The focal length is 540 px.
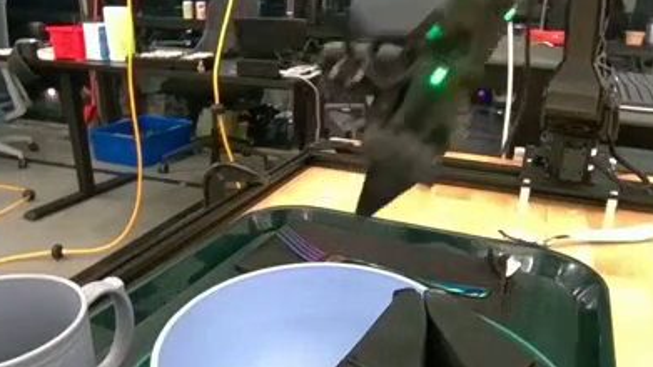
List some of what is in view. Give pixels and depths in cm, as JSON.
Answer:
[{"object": "tray", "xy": [570, 291], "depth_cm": 46.1}]

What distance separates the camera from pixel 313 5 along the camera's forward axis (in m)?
3.34

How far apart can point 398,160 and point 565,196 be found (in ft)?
1.35

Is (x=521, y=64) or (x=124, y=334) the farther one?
(x=521, y=64)

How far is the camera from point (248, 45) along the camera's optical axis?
218.9cm

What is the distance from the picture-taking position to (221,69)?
207.3 centimetres

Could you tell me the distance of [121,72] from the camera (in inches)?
83.05

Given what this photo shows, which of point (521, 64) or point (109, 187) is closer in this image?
point (521, 64)

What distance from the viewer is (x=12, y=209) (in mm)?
2532

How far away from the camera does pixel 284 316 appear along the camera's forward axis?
320 millimetres

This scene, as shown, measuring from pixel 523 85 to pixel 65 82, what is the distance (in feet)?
7.51

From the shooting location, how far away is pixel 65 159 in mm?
3190

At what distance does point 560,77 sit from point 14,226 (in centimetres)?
236.7

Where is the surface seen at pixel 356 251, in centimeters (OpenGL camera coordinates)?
(3.0, -6.7, -53.0)

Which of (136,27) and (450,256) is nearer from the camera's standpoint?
(450,256)

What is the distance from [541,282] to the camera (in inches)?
18.88

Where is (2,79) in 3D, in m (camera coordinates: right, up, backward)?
(-1.679, 0.537, -2.923)

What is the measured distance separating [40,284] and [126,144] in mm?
2769
